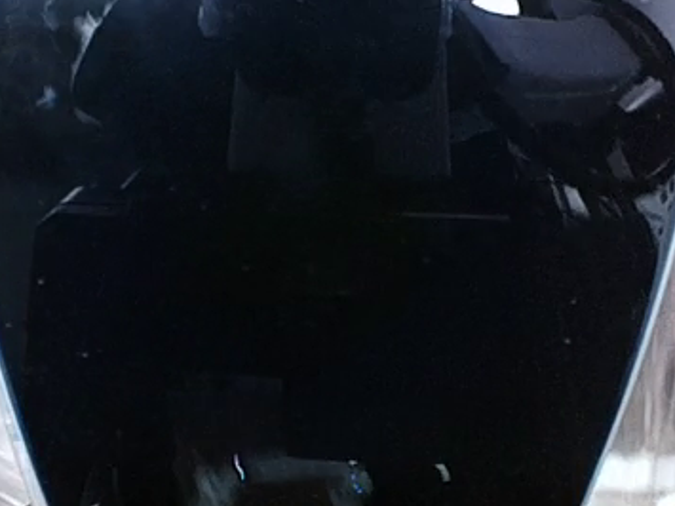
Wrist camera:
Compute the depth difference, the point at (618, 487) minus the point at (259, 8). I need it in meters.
approx. 0.135m
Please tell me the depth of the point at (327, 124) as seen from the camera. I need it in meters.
approx. 0.071m
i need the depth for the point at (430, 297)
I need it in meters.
approx. 0.078m
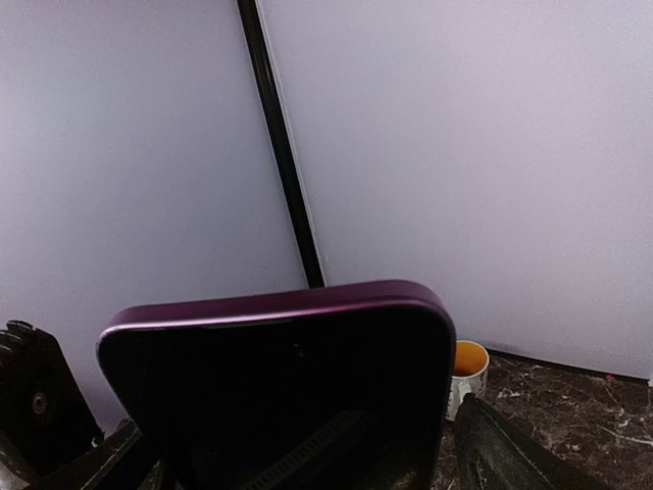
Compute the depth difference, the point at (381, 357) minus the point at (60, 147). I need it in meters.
approx. -0.389m
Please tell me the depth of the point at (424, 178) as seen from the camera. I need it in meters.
approx. 0.619m
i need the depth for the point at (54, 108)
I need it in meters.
approx. 0.428m
